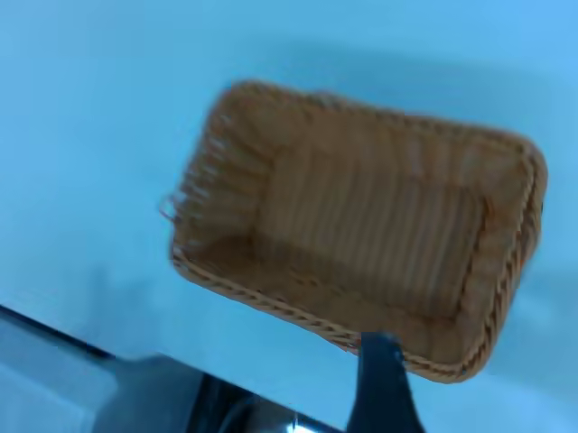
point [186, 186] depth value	53 cm
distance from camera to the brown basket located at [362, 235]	59 cm
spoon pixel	no spoon visible
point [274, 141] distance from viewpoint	61 cm
